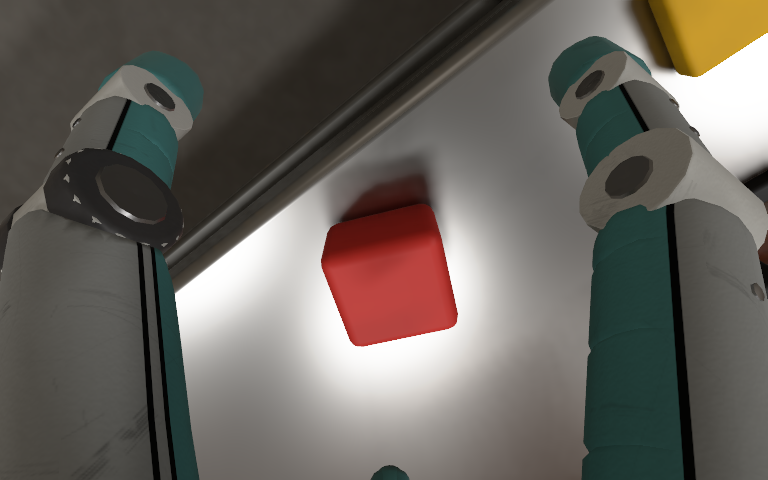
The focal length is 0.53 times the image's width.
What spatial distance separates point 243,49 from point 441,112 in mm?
922

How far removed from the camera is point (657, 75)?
231 mm

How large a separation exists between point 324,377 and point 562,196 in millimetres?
225

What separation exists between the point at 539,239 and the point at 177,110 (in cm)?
24.3

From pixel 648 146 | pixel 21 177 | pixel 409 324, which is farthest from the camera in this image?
pixel 21 177

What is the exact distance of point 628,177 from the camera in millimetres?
61

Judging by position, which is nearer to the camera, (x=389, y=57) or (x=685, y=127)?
(x=685, y=127)

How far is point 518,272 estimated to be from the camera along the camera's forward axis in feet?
0.954

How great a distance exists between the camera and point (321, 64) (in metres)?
1.010

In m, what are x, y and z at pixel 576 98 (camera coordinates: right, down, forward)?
(0.041, -0.030, 0.087)

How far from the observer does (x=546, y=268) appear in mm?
290

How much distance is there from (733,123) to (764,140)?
2.5 centimetres

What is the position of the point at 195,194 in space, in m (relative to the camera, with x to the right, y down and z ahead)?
(-0.529, -0.128, 1.163)

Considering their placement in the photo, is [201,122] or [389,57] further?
[201,122]

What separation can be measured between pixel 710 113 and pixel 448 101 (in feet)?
0.504

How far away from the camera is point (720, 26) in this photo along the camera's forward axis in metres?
0.204

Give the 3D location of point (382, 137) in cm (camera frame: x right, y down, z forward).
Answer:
(-0.1, -6.1, 24.5)

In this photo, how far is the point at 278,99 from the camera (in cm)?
104.6

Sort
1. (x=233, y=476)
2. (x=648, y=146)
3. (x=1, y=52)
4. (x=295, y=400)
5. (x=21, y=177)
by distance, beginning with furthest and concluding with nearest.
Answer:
(x=21, y=177), (x=1, y=52), (x=233, y=476), (x=295, y=400), (x=648, y=146)

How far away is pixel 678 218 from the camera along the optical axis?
5.2 centimetres

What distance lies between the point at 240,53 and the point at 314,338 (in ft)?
2.972

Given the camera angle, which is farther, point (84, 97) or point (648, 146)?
point (84, 97)

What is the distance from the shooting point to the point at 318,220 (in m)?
0.270
